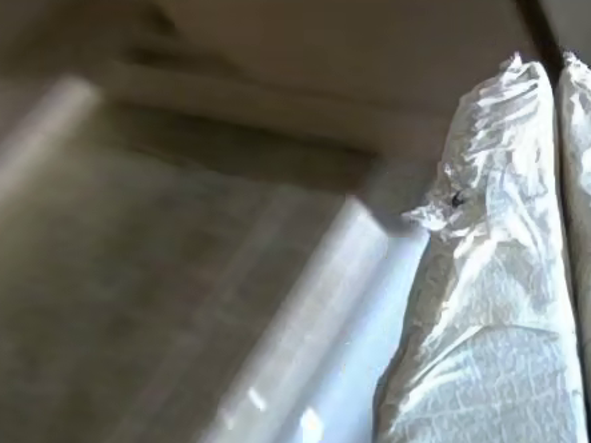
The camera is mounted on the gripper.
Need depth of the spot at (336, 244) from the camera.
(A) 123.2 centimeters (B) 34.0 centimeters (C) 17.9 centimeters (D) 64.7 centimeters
D
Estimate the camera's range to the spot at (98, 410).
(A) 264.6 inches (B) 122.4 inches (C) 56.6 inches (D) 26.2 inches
D
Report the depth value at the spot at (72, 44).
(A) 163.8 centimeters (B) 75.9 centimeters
B
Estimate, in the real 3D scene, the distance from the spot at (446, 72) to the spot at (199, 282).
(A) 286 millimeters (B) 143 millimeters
A
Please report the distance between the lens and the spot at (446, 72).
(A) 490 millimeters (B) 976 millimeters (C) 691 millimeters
A
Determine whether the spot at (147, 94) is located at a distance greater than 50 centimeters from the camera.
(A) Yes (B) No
A
